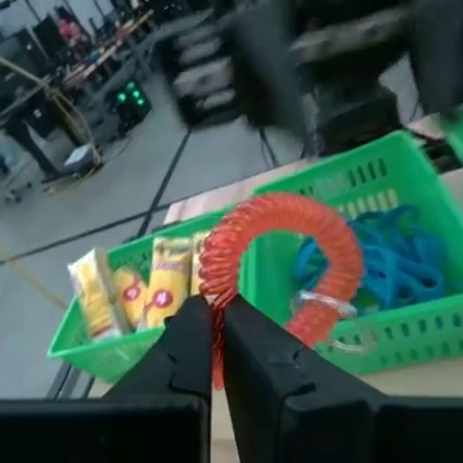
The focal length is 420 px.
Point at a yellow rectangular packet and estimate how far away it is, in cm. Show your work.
Pixel: (90, 272)
Opposite edges: (79, 300), (115, 290)
Size in the image = sqrt((115 - 79)^2 + (300 - 290)^2) = 37 px
True size ≈ 2.9 cm
Depth = focal length * true size / size in the image = 420 * 2.9 / 37 = 32.9 cm
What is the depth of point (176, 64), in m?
0.230
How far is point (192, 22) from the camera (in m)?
0.218
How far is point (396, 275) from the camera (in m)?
0.227
